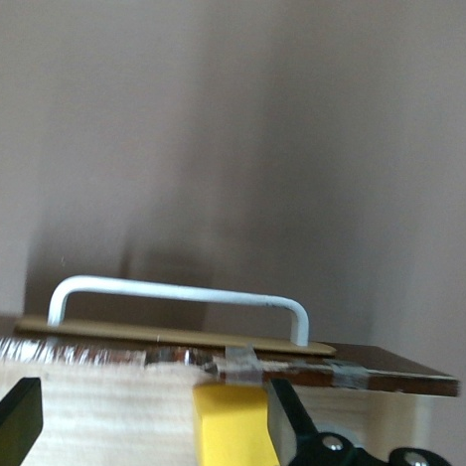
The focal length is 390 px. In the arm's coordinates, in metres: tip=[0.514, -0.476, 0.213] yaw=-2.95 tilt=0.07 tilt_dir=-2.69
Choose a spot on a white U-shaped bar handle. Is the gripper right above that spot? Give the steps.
White U-shaped bar handle: pixel (82, 282)
Spot straight below the gripper: (155, 346)
Error right in the picture ~ -0.045 m
Error up in the picture ~ 0.032 m
Picture right, in the arm's axes = (cos(yaw), sin(yaw)) = (cos(-2.95), sin(-2.95)) = (-0.982, -0.190)
Picture up, in the arm's axes = (-sin(yaw), cos(yaw)) = (0.190, -0.982)
Move = error right * picture right + error up * picture up = -0.045 * (-0.982, -0.190) + 0.032 * (0.190, -0.982) = (0.050, -0.023) m
Goal = tip + move = (0.514, -0.476) + (0.050, -0.023) = (0.564, -0.499) m
Distance to move = sqrt(0.050**2 + (-0.023)**2) = 0.055 m
Lined up (within 0.02 m)? 0.055 >= 0.02, so no
